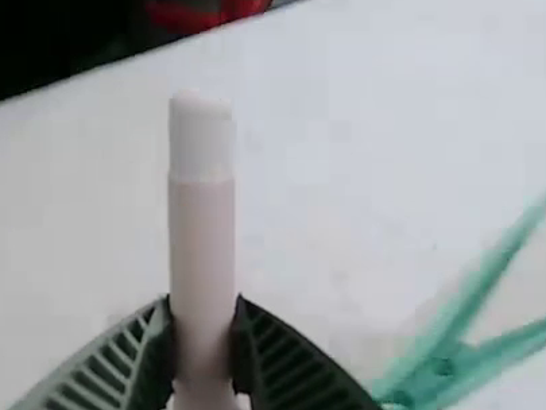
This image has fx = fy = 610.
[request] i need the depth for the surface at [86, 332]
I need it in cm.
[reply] Depth: 40.3 centimeters.
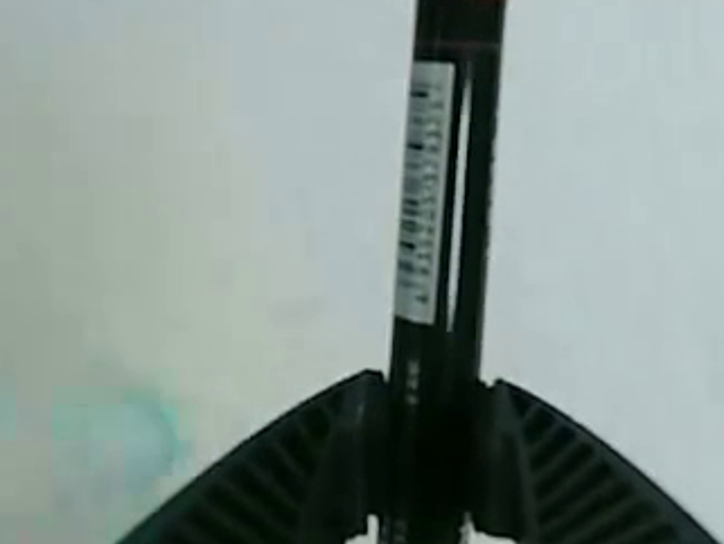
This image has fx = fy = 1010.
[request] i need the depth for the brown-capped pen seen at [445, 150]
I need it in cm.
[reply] Depth: 13.2 centimeters.
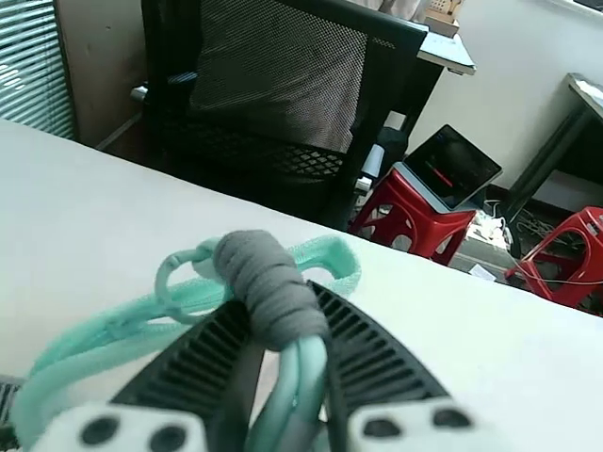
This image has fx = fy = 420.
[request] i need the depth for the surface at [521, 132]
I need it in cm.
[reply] Depth: 228.1 centimeters.
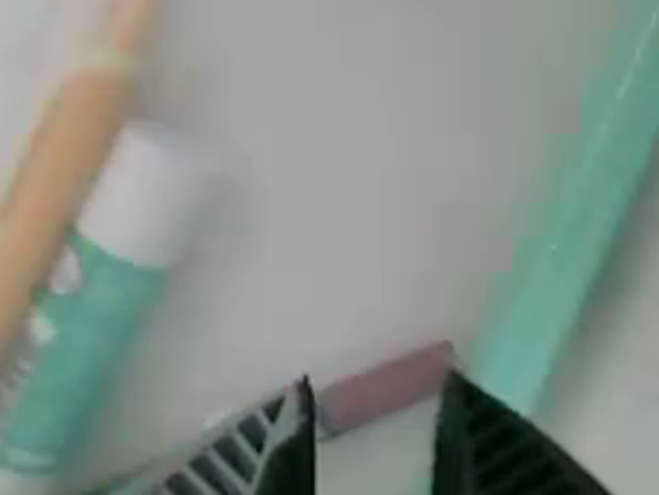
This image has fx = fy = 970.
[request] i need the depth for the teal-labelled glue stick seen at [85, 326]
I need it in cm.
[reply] Depth: 20.1 centimeters.
